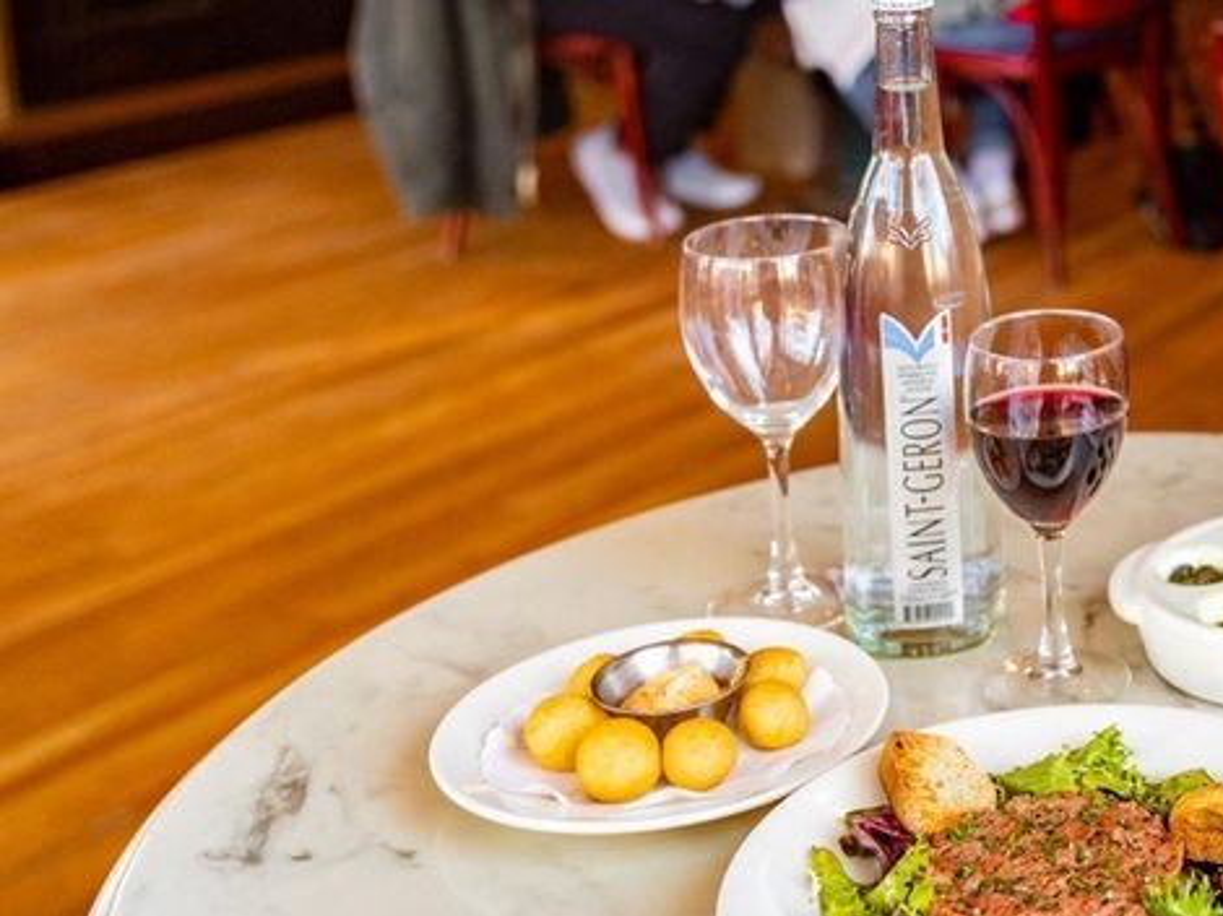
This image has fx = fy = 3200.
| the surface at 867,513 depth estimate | 1.51 metres. |
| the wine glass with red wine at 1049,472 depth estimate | 1.40 metres. |
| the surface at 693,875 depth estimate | 1.32 metres. |
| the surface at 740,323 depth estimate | 1.50 metres. |
